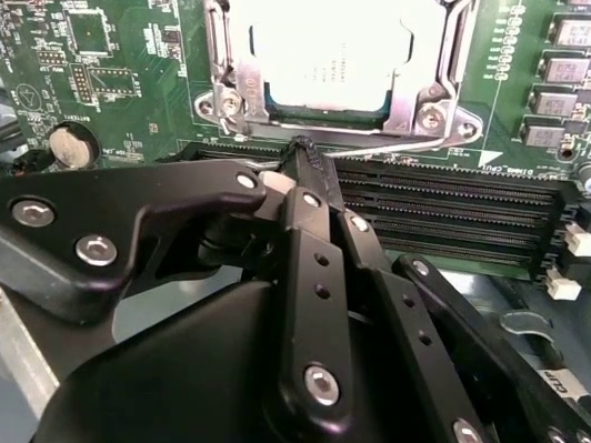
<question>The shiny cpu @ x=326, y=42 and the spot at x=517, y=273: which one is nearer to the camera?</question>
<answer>the shiny cpu @ x=326, y=42</answer>
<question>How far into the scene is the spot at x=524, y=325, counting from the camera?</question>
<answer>166mm</answer>
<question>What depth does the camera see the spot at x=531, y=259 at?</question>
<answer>168mm</answer>
